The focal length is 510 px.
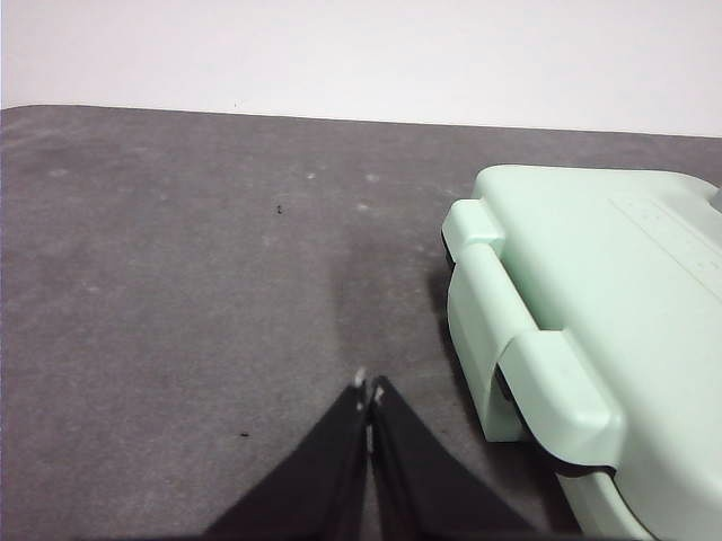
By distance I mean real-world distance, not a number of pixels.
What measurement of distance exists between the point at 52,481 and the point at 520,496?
0.674 feet

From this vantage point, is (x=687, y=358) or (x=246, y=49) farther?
(x=246, y=49)

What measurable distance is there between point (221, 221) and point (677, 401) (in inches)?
13.77

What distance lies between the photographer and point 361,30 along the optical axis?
0.632 meters

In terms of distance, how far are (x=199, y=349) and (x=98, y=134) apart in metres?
0.392

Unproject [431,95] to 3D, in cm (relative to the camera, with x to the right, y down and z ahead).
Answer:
(8.3, -23.6, 68.7)

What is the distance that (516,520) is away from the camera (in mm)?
68

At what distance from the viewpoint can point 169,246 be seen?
0.386m

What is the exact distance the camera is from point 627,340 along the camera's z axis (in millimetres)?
195

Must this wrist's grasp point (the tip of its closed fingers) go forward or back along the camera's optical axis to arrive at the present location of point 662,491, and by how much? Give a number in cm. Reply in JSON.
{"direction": "forward", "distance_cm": 3.5}

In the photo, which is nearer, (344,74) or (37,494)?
(37,494)

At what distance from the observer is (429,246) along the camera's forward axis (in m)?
0.420

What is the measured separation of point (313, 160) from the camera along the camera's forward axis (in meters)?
0.559

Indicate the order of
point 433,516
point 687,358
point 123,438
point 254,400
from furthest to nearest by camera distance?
point 254,400
point 123,438
point 687,358
point 433,516

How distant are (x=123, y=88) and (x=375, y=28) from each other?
1.055 feet

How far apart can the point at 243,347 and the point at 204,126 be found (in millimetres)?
407

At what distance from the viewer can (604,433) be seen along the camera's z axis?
17.6 cm

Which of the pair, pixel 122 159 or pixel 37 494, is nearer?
pixel 37 494

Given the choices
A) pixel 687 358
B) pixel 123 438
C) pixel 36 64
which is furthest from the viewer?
pixel 36 64

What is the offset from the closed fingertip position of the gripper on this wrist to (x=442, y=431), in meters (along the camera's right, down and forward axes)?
(0.036, 0.052, 0.138)

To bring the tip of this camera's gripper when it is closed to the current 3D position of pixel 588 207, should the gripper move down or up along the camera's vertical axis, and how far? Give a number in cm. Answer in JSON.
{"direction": "up", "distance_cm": 6.6}

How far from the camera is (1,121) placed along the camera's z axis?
58.2cm

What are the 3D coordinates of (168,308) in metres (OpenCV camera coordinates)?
(-0.127, 0.024, 0.325)

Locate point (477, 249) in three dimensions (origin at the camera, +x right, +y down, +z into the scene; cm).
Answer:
(5.8, -1.1, 27.3)

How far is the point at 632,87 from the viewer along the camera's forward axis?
70.4cm

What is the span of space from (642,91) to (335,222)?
1.726 feet

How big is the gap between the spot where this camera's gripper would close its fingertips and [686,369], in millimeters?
127
